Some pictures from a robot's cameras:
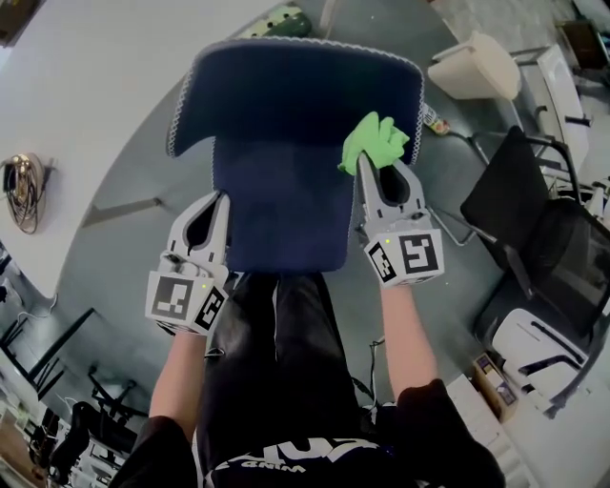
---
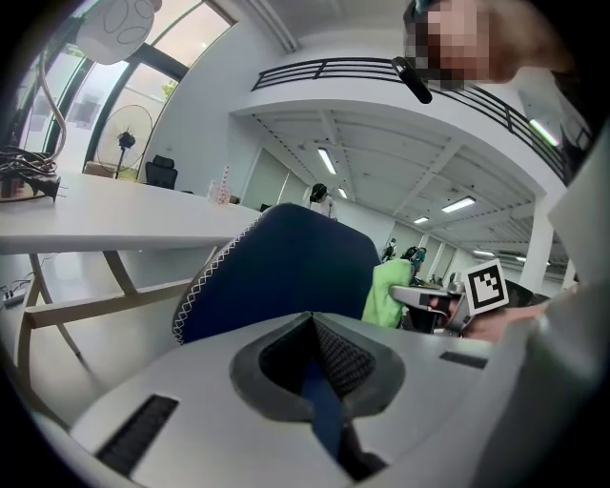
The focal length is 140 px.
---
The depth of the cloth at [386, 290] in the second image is 250 mm.
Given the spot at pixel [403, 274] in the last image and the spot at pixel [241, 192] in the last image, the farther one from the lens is the spot at pixel [241, 192] in the last image.
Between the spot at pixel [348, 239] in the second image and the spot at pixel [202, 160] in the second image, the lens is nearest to the spot at pixel [348, 239] in the second image.
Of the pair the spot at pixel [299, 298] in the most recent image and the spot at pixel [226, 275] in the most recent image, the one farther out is the spot at pixel [299, 298] in the most recent image.
